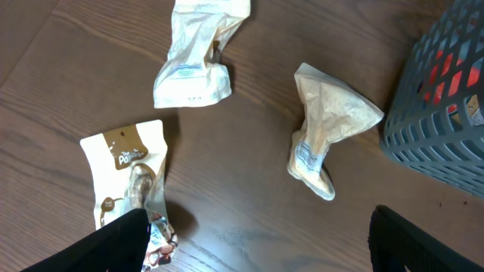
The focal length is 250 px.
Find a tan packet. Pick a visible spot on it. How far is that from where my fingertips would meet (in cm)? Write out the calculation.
Where the fingertips would meet: at (241, 223), depth ≈ 9.5 cm
Tan packet: at (125, 151), depth ≈ 39.1 cm
Forward = object depth - fingertip depth = 39.1 - 9.5 = 29.6 cm
Right of the fingertips ≈ -18.9 cm
Down from the fingertips ≈ -1.0 cm
Straight-line distance = sqrt(forward^2 + right^2 + down^2) = sqrt(29.6^2 + (-18.9)^2 + (-1.0)^2) = 35.1 cm
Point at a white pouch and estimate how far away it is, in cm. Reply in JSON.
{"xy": [192, 82], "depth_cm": 37.9}
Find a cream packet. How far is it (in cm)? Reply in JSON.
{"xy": [342, 114], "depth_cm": 37.6}
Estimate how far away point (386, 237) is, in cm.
8.2
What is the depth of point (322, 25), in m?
0.447
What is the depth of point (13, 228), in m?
0.392
